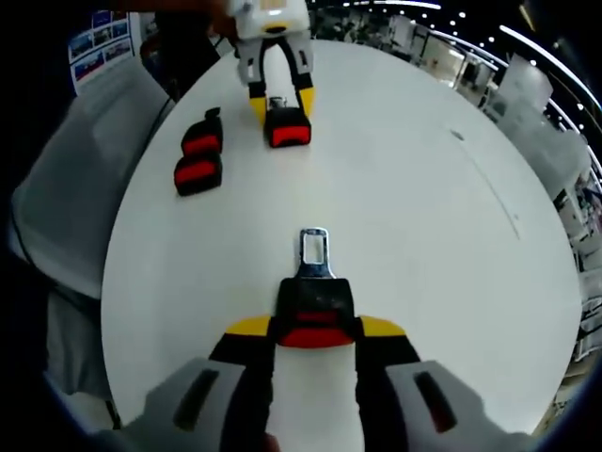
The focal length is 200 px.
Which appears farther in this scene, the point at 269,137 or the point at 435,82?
the point at 435,82

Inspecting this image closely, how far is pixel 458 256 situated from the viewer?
0.536 feet

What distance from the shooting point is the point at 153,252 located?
5.87 inches

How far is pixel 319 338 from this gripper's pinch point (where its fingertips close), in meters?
0.021

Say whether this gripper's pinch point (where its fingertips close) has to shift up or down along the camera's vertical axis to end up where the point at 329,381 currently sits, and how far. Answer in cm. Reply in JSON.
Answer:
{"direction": "down", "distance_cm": 4.5}

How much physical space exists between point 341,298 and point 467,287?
14.4 cm

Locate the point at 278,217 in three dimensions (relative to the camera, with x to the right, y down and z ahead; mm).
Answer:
(-25, -12, 175)

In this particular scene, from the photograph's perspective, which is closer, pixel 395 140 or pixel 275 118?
pixel 275 118

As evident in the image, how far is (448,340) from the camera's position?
0.122 m

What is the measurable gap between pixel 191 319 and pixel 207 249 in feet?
0.203

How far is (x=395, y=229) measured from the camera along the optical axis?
6.90 inches

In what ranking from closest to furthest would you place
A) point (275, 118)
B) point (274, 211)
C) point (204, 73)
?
point (274, 211) < point (275, 118) < point (204, 73)

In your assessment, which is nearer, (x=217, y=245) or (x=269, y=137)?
(x=217, y=245)

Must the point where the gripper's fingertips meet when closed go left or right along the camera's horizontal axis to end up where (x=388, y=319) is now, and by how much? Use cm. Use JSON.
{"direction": "right", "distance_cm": 5.9}

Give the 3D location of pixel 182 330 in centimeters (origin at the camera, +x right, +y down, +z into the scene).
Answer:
(-9.8, 7.8, 12.0)

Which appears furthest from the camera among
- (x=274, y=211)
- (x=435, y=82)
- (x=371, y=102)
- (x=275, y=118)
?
(x=435, y=82)

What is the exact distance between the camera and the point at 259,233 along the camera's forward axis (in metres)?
0.166

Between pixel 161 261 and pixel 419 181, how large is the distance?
0.294 meters

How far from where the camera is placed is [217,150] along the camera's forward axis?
0.204 metres

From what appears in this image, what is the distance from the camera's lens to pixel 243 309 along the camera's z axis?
5.27 inches

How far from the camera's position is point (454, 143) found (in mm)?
282

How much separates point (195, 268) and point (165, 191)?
0.113m

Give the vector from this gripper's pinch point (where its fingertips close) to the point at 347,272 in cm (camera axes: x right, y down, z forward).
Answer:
(2.8, -2.9, 2.7)

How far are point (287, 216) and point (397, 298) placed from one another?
11.8cm

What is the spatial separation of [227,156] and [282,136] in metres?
0.071

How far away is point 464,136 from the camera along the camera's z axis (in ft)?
1.036

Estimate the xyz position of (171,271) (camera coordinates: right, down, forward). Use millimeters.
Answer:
(-118, 36, 142)
